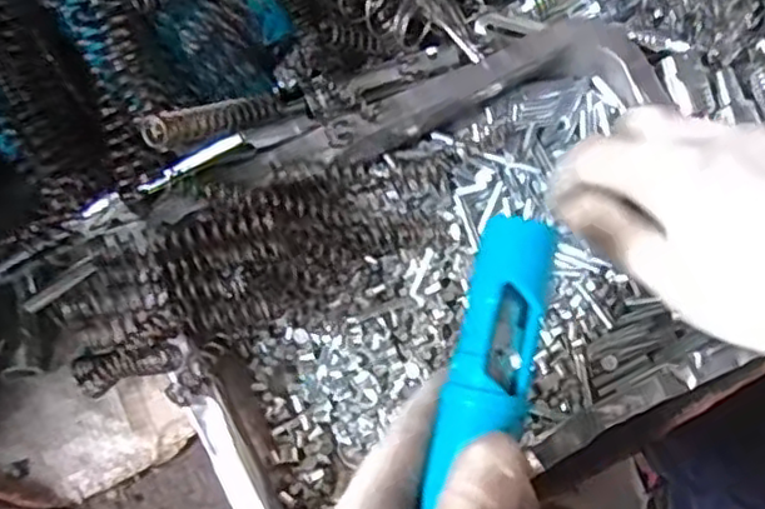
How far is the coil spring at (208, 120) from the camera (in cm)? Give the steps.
Edges: (141, 134), (281, 110)
True size ≈ 6.1 cm
Size in the image = √((281 − 141)² + (134 − 110)²) = 142 px
Focal length ≈ 800 px
Distance from the camera = focal length × true size / size in the image = 800 × 6.1 / 142 = 34.4 cm
